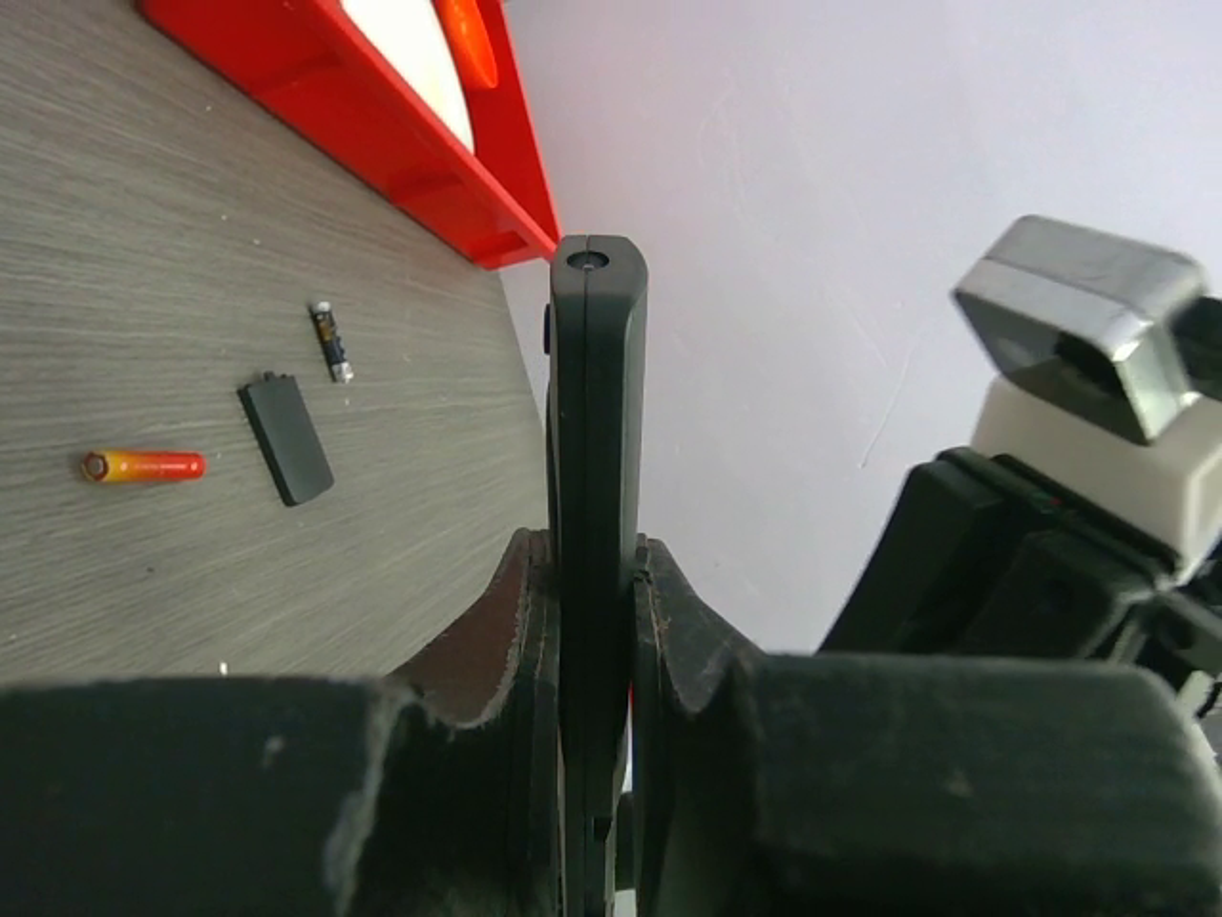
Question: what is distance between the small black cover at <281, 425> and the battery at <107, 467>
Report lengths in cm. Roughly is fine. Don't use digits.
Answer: Ten centimetres.

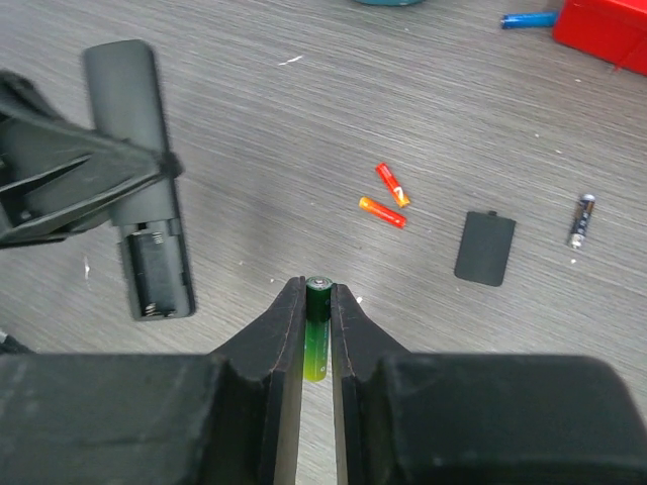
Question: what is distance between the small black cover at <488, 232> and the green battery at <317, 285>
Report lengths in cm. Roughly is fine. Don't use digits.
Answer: Twenty-three centimetres.

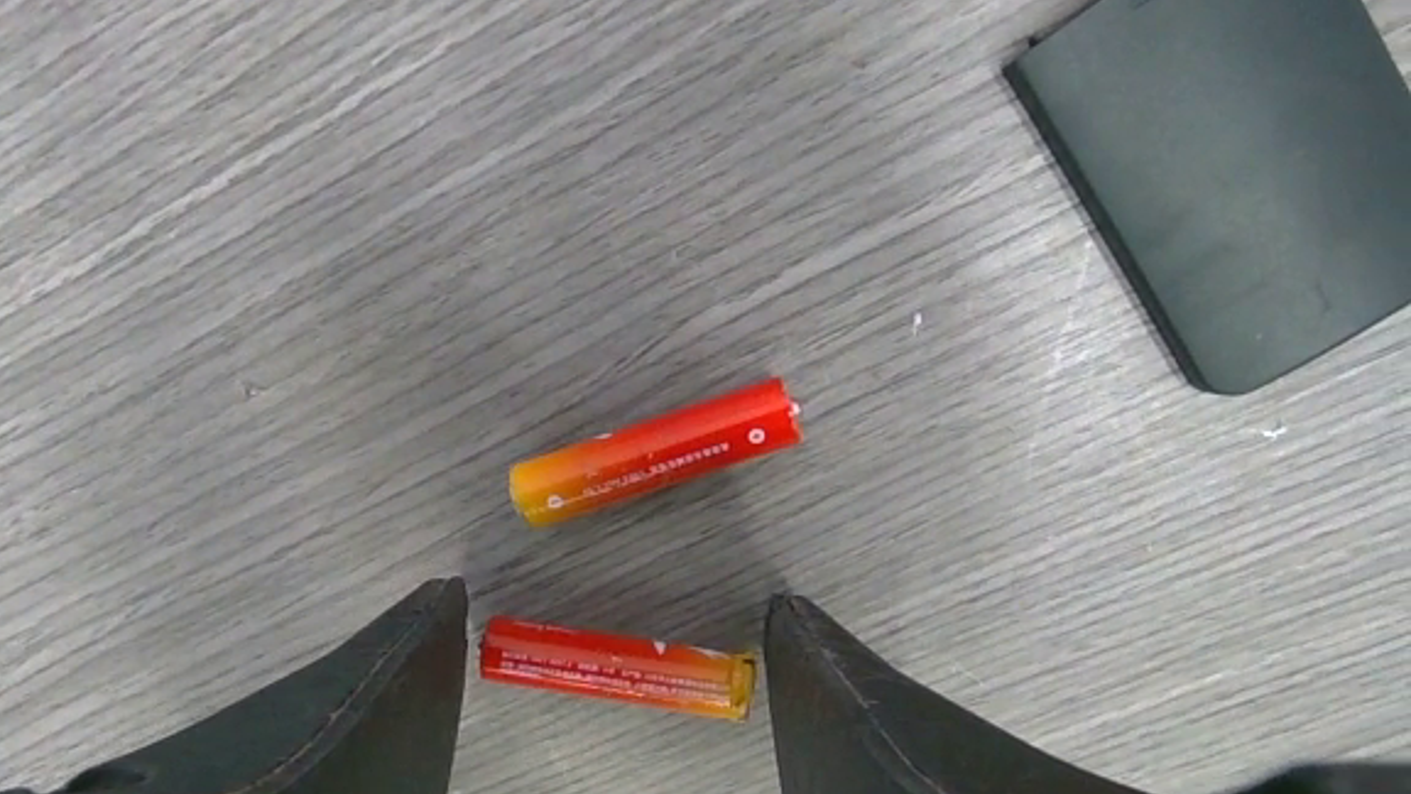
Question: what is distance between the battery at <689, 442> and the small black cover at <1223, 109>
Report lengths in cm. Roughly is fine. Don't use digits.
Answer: Eight centimetres.

